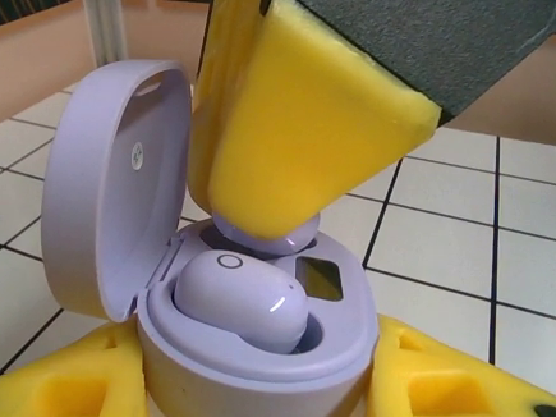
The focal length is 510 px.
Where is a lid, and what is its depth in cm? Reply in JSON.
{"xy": [146, 105], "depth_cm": 9.7}
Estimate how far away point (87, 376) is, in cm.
6.9
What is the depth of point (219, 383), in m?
0.066
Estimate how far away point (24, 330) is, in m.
0.368
